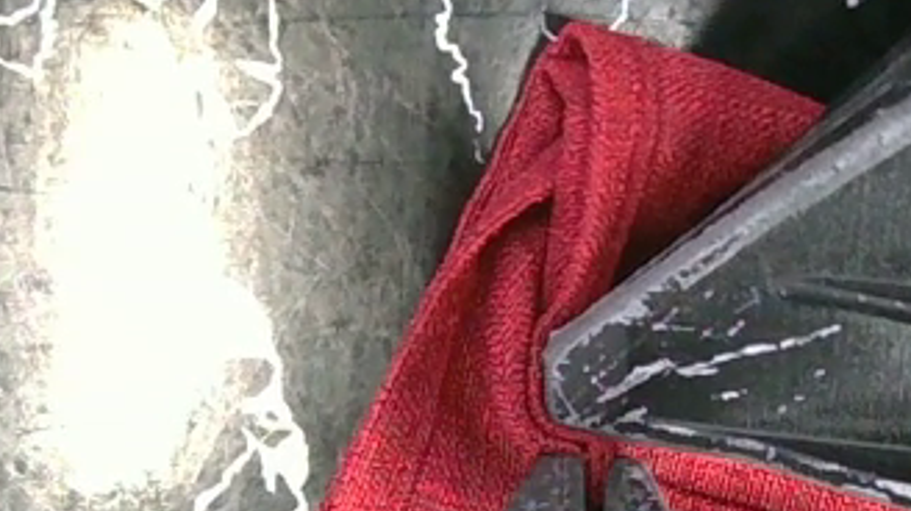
<question>Measure the gap from the fingertips to the red napkin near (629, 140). Measure in meters.</question>
<answer>0.047</answer>
